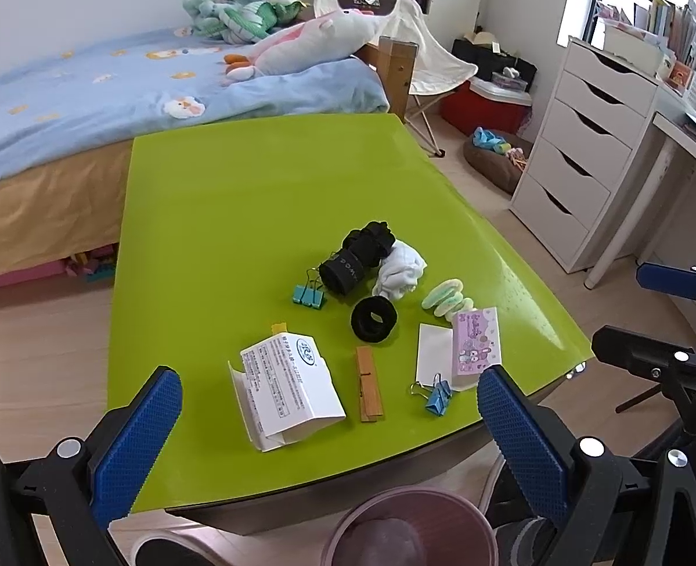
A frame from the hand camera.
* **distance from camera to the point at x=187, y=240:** 0.356 m
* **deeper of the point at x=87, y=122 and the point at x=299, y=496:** the point at x=87, y=122
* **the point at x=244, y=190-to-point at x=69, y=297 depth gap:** 0.287 m
